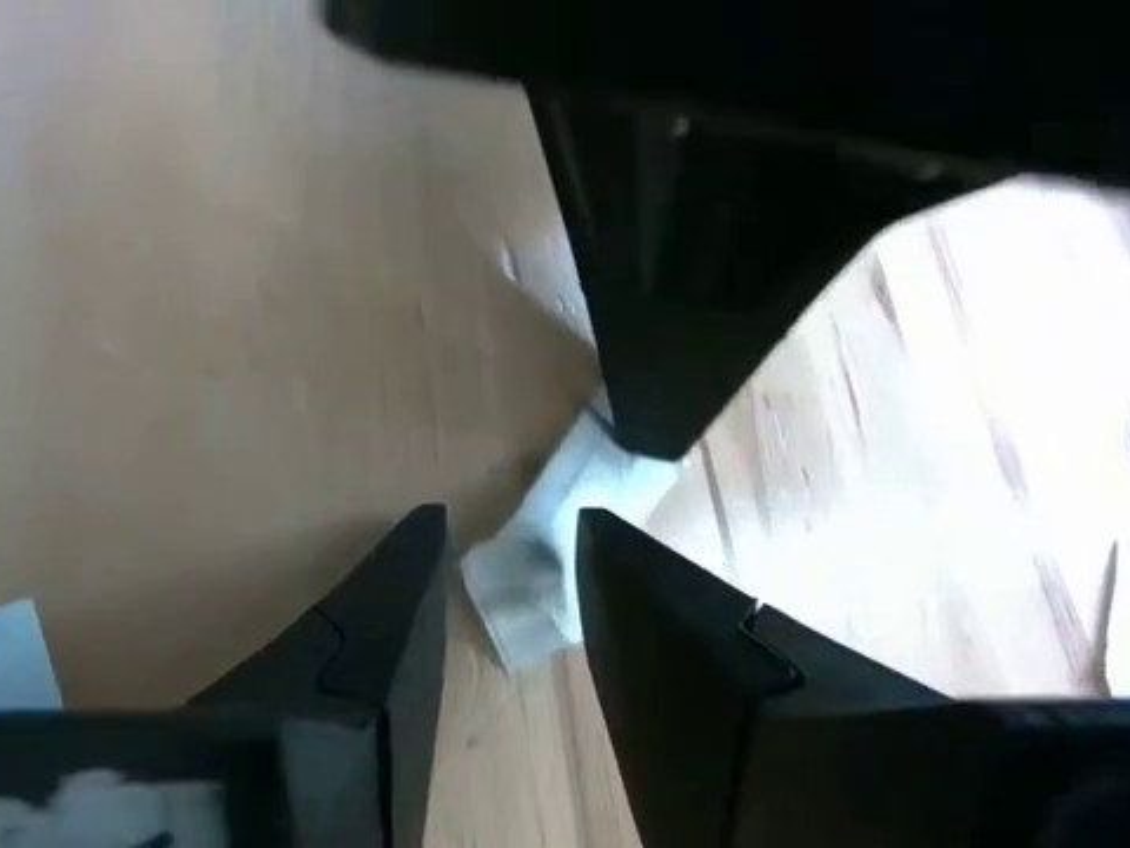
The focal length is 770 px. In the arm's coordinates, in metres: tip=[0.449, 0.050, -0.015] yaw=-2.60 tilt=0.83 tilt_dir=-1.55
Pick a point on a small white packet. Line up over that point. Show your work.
Small white packet: at (530, 566)
Going straight down, the gripper lands at: (530, 550)
Error right in the picture: about -0.002 m
Error up in the picture: about -0.002 m
Picture right, in the arm's axes = (cos(yaw), sin(yaw)) = (cos(-2.60), sin(-2.60)) = (-0.857, -0.516)
Picture up, in the arm's axes = (-sin(yaw), cos(yaw)) = (0.516, -0.857)
Move = error right * picture right + error up * picture up = -0.002 * (-0.857, -0.516) + (-0.002) * (0.516, -0.857) = (0.001, 0.003) m
Goal = tip + move = (0.449, 0.050) + (0.001, 0.003) = (0.450, 0.053) m
Distance to move = sqrt(0.001^2 + 0.003^2) = 0.003 m
Lined up already (within 0.02 m)? 0.003 < 0.02, so yes
